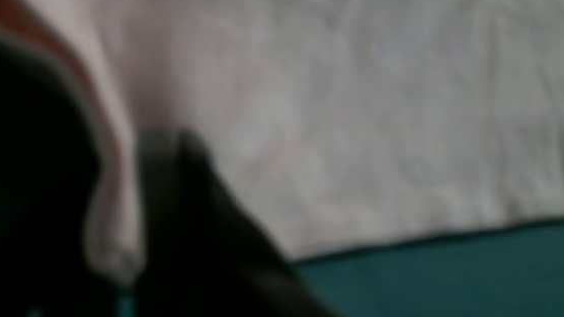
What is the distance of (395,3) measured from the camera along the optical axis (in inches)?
6.66

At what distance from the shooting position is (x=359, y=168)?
0.517 feet

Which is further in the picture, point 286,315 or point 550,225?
point 550,225

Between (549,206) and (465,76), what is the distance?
0.07m

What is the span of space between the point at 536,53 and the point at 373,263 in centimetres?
10.4

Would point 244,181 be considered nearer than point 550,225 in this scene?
Yes

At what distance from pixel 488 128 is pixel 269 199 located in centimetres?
9.3

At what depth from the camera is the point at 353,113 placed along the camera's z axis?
0.16 meters

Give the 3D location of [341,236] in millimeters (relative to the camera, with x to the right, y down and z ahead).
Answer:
(15, 21, 153)

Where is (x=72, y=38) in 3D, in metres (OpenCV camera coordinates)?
(-0.040, -0.023, 0.103)

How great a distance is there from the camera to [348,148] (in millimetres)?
155

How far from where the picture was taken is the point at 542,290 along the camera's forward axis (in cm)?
23.3

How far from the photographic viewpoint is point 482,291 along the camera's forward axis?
206 mm

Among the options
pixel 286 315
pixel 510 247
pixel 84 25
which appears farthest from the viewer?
pixel 510 247

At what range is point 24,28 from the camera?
0.10 meters

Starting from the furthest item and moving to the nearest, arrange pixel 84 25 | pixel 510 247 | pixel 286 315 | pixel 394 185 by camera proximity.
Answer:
pixel 510 247, pixel 394 185, pixel 84 25, pixel 286 315

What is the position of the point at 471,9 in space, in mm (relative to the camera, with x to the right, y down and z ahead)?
(55, -45, 193)

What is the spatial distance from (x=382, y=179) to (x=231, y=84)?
56 millimetres

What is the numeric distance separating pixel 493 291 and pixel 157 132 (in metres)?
0.15

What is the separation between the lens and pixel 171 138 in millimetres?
118

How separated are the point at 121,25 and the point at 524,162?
6.04 inches

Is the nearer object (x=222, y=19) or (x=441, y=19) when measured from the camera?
(x=222, y=19)

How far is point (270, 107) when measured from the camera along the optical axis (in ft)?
0.45
